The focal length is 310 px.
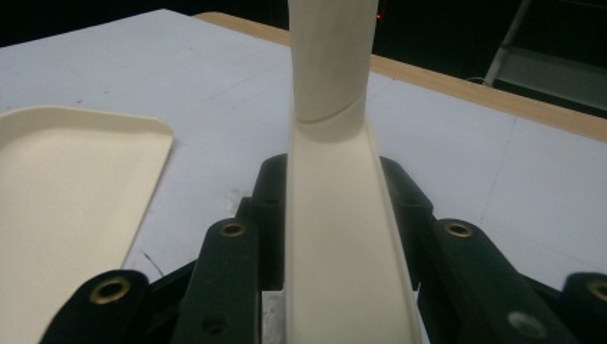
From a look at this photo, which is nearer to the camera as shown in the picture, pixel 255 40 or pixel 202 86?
pixel 202 86

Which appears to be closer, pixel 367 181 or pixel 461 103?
pixel 367 181

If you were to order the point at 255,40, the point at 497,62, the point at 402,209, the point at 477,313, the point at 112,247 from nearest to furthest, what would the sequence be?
the point at 477,313 < the point at 402,209 < the point at 112,247 < the point at 255,40 < the point at 497,62

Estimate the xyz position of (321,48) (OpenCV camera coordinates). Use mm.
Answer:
(5, -33, 84)

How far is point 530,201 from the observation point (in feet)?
0.664

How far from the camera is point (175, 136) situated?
0.790 feet

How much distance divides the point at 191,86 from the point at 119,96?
0.063m

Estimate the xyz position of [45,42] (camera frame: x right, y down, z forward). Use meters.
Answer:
(-0.310, -0.156, 0.372)

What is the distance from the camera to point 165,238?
17.0 cm

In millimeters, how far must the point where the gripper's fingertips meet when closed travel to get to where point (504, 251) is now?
126

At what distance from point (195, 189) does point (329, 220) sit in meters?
0.141

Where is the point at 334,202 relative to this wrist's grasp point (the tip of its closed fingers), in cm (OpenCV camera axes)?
(0.0, 0.2, -2.9)

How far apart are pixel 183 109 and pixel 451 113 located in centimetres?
24.0

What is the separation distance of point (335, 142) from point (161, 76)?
0.919ft

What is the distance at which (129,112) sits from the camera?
263mm

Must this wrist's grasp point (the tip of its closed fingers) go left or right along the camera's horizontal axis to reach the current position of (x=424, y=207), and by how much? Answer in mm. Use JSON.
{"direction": "right", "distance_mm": 22}

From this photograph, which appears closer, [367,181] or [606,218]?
[367,181]

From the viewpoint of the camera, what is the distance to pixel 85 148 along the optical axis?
0.740 feet

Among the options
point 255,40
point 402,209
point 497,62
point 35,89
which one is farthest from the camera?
point 497,62

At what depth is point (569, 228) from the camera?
186 mm

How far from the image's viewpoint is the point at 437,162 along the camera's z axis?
9.01 inches

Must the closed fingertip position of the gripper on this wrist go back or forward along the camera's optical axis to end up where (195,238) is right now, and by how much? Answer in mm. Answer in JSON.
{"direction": "forward", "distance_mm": 58}

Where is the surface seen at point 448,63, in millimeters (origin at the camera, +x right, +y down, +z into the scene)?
(724, -536, 1537)

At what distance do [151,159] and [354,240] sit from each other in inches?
7.45

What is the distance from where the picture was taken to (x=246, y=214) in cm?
8.3

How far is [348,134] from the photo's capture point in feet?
0.332

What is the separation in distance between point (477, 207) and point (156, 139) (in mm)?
231
